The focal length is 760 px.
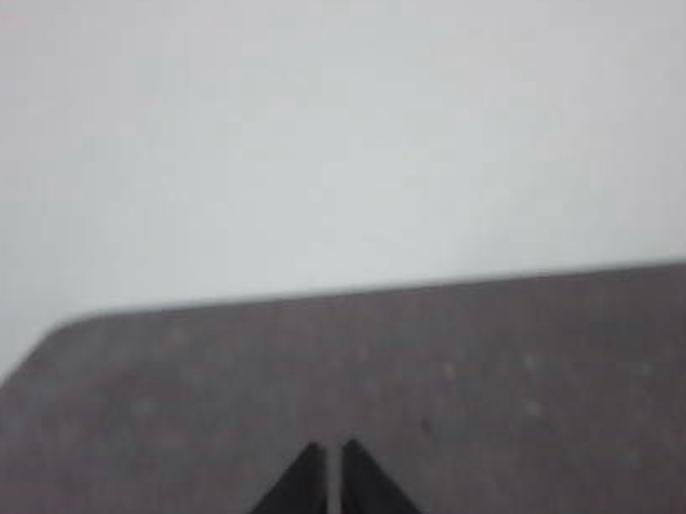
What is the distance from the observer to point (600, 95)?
0.712 metres

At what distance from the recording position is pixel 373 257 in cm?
75.2

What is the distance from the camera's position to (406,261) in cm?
75.5

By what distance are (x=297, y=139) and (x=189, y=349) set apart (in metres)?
0.219

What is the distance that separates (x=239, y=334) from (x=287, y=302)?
0.080 metres

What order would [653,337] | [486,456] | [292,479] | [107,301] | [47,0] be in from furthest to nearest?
[107,301] → [47,0] → [653,337] → [486,456] → [292,479]

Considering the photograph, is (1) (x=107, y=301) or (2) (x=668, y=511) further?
(1) (x=107, y=301)

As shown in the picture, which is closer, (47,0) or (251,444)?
(251,444)

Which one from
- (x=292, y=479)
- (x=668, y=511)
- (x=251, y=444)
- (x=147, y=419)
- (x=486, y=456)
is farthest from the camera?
(x=147, y=419)

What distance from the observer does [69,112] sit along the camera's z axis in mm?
700

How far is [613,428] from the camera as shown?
49.7 cm

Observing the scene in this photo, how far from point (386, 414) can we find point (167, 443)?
15.5cm

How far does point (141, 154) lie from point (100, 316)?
173 mm

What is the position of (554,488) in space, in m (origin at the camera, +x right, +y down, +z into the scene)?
(0.124, 0.135, 0.441)

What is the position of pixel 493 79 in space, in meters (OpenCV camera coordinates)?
(0.138, -0.163, 0.704)

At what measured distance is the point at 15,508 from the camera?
0.464 metres

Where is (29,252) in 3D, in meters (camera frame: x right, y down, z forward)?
(-0.305, -0.004, 0.736)

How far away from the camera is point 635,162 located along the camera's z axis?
73.4 cm

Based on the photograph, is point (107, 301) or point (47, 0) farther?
point (107, 301)

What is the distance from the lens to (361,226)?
74.2 centimetres

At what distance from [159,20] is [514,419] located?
45.7cm

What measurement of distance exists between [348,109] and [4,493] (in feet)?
1.408

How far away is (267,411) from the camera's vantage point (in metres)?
0.553
